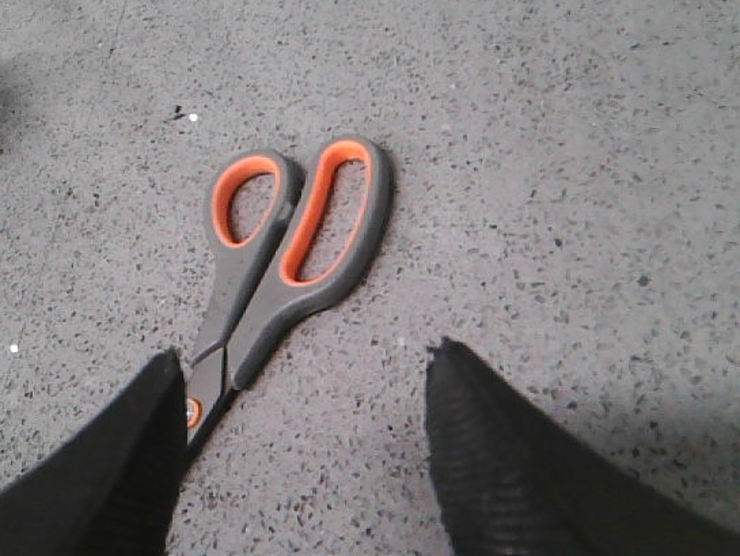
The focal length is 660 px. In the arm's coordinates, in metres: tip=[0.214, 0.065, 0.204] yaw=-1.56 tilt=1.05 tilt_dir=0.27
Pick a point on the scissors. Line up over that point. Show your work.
Scissors: pixel (279, 257)
Going straight down, the gripper lands at: (453, 510)
Error right in the image ≈ -0.047 m
Error up in the image ≈ 0.089 m
Image right, in the arm's axes = (cos(yaw), sin(yaw)) = (cos(-1.56), sin(-1.56)) = (0.011, -1.000)
Image up, in the arm's axes = (-sin(yaw), cos(yaw)) = (1.000, 0.011)
Move = error right * image right + error up * image up = -0.047 * (0.011, -1.000) + 0.089 * (1.000, 0.011) = (0.088, 0.048) m
New position = tip + move = (0.214, 0.065) + (0.088, 0.048) = (0.302, 0.113) m
Length of the move = sqrt(0.088^2 + 0.048^2) = 0.100 m
Lined up before the move (within 0.02 m)? 0.100 >= 0.02, so no
